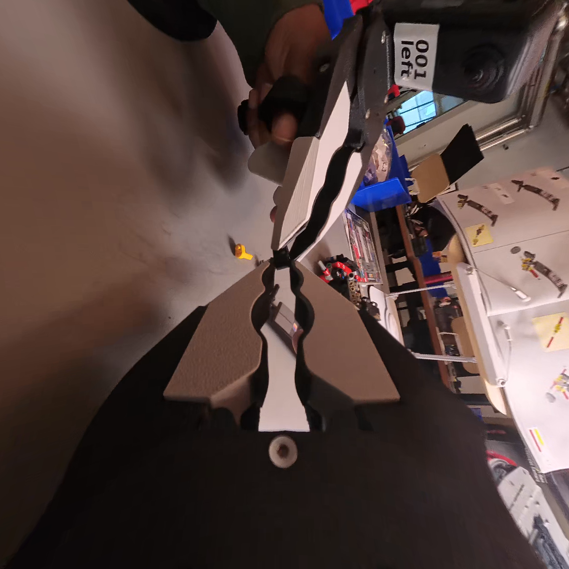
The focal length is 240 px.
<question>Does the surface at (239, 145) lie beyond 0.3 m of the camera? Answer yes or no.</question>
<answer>No</answer>
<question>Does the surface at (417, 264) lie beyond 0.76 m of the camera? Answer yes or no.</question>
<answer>Yes</answer>
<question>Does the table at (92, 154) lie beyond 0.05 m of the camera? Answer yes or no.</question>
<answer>Yes</answer>
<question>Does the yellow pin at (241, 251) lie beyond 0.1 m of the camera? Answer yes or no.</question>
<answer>Yes</answer>
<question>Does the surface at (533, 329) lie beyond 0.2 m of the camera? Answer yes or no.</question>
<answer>Yes</answer>
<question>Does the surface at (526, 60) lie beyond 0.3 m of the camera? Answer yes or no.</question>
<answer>No</answer>
